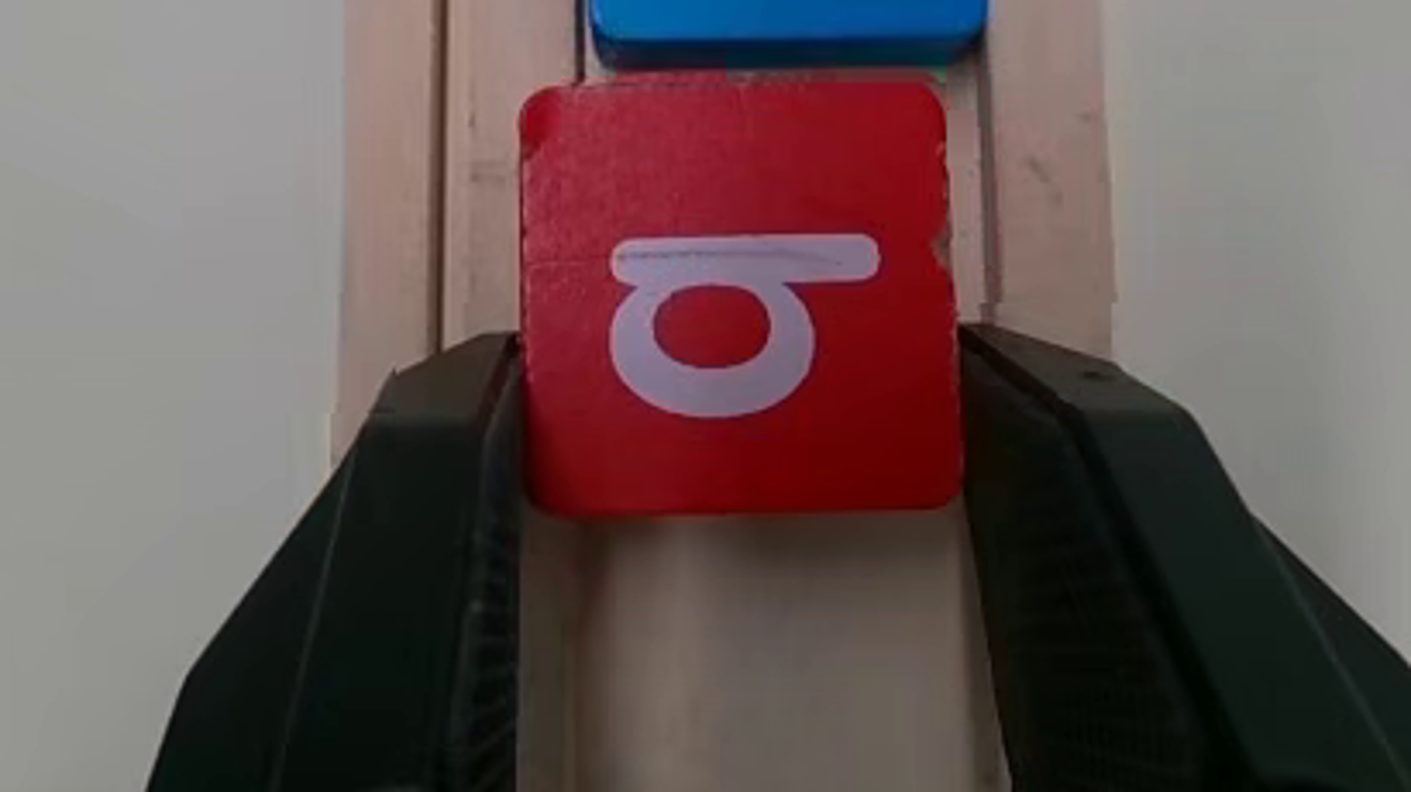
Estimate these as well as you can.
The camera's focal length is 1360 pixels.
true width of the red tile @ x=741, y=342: 28 millimeters
